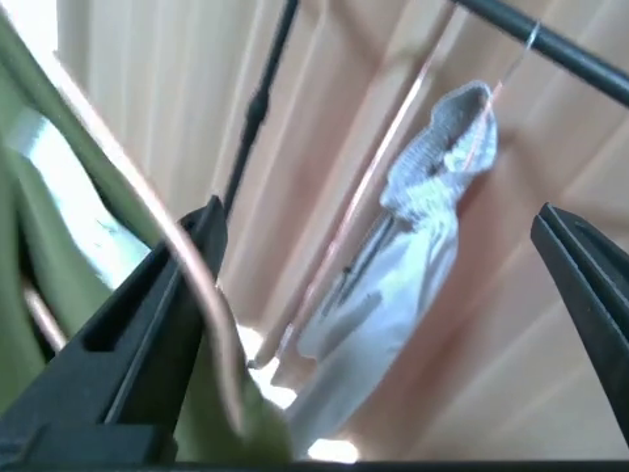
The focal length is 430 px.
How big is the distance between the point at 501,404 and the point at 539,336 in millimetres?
170

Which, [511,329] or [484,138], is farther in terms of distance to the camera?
[511,329]

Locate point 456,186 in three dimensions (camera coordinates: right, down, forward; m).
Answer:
(0.138, -0.048, 0.402)

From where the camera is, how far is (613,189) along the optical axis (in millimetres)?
451

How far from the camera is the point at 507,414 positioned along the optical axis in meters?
0.687

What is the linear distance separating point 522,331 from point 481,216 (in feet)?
0.615

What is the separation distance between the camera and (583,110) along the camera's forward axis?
0.442 metres

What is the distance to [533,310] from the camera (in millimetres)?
582

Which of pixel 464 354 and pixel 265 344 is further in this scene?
pixel 265 344

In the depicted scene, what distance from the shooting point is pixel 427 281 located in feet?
1.128

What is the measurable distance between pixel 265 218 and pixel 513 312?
24.13 inches

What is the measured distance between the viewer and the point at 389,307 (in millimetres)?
345

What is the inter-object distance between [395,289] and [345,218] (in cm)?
52.4

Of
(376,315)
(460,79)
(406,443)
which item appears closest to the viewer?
(376,315)

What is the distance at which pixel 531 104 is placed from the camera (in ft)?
1.565

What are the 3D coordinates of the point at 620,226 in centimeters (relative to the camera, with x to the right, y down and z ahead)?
(35.4, -1.1, 46.0)

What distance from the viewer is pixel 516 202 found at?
0.536 metres

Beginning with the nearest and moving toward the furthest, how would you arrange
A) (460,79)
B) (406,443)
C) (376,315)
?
(376,315)
(460,79)
(406,443)

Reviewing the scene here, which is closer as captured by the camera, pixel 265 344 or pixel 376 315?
pixel 376 315

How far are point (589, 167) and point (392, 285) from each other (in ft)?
0.976

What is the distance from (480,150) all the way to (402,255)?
0.161 m

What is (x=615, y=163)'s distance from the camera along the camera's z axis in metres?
0.439

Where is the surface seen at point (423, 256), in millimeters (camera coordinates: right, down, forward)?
(89, 16, 339)
